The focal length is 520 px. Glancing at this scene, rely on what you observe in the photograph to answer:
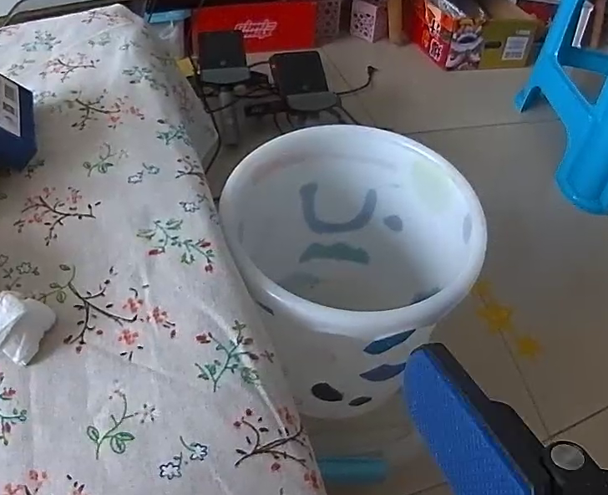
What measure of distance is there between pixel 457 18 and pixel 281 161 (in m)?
0.851

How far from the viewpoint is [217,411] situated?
0.756ft

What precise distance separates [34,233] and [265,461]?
0.199 m

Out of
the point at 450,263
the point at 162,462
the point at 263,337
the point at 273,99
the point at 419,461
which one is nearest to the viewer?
the point at 162,462

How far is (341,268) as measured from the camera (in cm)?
51.5

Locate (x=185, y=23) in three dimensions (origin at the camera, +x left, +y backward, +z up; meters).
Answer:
(0.241, -1.008, 0.479)

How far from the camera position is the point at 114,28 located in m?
0.482

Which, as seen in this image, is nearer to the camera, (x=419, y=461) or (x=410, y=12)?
(x=419, y=461)

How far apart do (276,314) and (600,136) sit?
2.528ft

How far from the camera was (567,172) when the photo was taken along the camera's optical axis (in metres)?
0.878

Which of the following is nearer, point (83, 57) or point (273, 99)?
point (83, 57)

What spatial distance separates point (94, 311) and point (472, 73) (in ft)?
3.639

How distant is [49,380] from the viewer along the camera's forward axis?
0.751 feet

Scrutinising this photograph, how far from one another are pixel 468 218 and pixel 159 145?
23.2 centimetres

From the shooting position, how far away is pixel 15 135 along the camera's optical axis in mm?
308

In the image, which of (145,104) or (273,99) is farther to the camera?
(273,99)

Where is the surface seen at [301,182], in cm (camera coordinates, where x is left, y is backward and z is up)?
(0.2, -43.2, 5.4)

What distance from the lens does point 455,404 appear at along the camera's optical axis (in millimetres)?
94

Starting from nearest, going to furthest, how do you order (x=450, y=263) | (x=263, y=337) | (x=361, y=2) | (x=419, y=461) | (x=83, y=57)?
(x=263, y=337), (x=450, y=263), (x=83, y=57), (x=419, y=461), (x=361, y=2)

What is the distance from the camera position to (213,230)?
0.312m

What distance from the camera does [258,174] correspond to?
1.259 ft

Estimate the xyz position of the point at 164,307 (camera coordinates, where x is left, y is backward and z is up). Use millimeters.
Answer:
(74, -267, -33)

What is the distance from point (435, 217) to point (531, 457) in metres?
0.348
